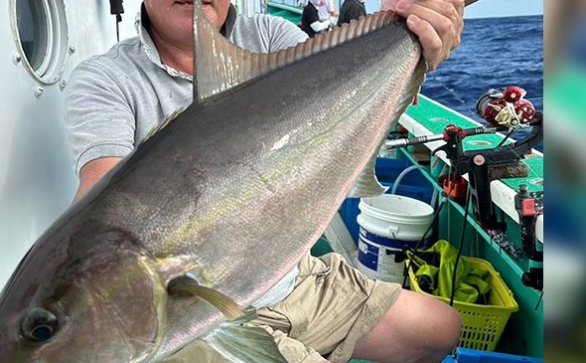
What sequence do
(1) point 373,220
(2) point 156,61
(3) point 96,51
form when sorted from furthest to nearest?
(1) point 373,220
(3) point 96,51
(2) point 156,61

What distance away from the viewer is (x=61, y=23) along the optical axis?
2.98 m

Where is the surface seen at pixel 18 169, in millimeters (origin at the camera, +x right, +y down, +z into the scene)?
(-1234, -51, 2429)

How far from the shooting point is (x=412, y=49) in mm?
1773

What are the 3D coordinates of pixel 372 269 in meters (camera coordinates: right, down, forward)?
(0.58, 0.64, 4.33)

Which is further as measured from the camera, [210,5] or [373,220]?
[373,220]

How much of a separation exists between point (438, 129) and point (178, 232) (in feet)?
16.0

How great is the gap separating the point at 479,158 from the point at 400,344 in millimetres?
1510

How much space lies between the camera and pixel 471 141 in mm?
4882

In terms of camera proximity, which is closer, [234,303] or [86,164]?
[234,303]

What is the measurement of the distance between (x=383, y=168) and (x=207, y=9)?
12.1 feet

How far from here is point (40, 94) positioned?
2631 millimetres

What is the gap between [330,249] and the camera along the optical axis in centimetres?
491

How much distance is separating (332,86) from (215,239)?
1.91 ft

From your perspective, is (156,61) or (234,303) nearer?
(234,303)

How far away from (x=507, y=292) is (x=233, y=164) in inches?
97.1

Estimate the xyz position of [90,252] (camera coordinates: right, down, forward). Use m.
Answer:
(-0.43, 0.15, 1.18)

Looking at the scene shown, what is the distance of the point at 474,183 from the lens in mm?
3802

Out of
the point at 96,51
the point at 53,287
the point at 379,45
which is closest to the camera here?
the point at 53,287

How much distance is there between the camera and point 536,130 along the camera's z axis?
12.8 ft

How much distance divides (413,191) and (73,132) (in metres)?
3.89

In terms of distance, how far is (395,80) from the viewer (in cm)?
173

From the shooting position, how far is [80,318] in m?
1.15
